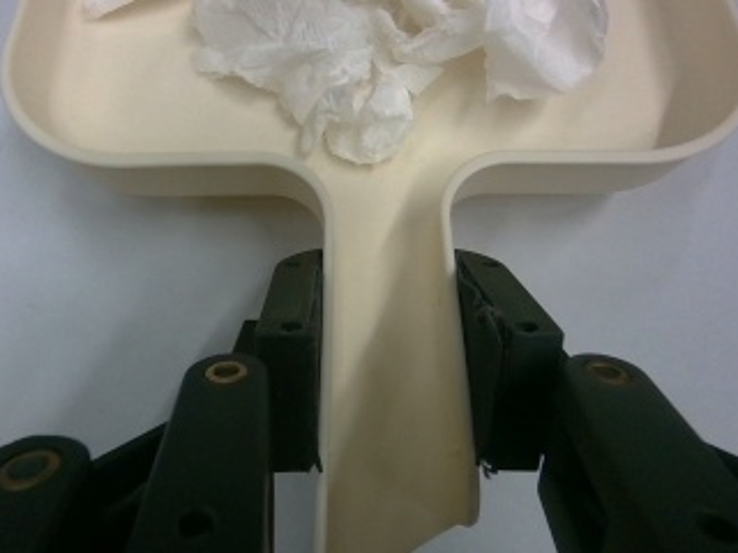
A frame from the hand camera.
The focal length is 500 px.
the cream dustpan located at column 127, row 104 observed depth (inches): 4.9
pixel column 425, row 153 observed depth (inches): 4.8
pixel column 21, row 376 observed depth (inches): 4.7
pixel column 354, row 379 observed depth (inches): 3.8
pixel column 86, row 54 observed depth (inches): 5.1
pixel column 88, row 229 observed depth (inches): 5.1
